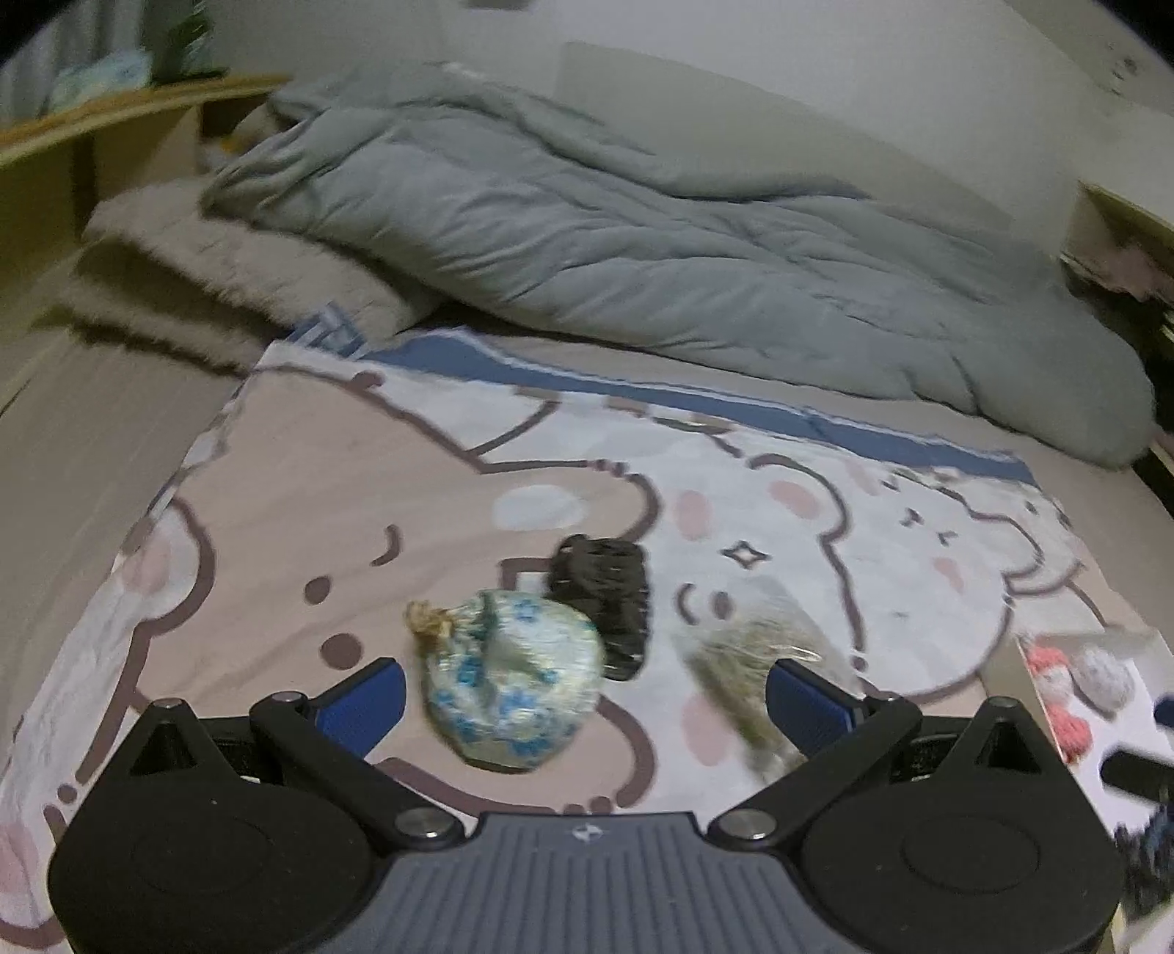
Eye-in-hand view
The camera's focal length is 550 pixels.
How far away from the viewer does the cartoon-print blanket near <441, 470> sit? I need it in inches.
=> Its depth is about 15.9 inches.
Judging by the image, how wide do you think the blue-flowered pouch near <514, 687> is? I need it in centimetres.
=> It measures about 9.4 centimetres.
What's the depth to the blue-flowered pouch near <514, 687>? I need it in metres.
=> Maybe 0.257 metres.
